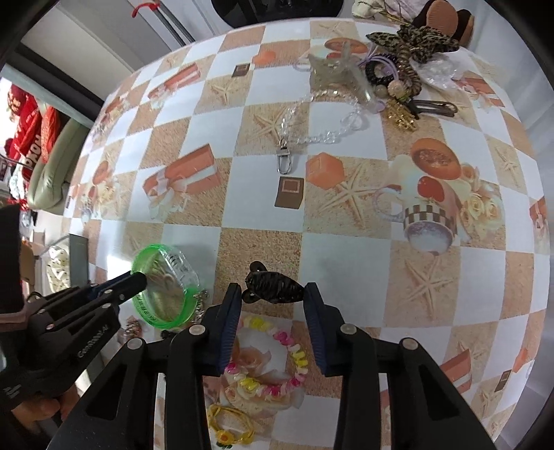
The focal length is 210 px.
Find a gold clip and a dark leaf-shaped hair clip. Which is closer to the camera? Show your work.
Gold clip: at (401, 115), depth: about 14.4 cm
Dark leaf-shaped hair clip: at (272, 285), depth: about 12.4 cm
Depths: 12.4 < 14.4
Closer to the camera: dark leaf-shaped hair clip
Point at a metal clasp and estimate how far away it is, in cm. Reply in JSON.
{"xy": [283, 153], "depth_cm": 16.6}
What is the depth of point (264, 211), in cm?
16.5
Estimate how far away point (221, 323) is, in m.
0.078
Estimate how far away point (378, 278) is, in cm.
13.6
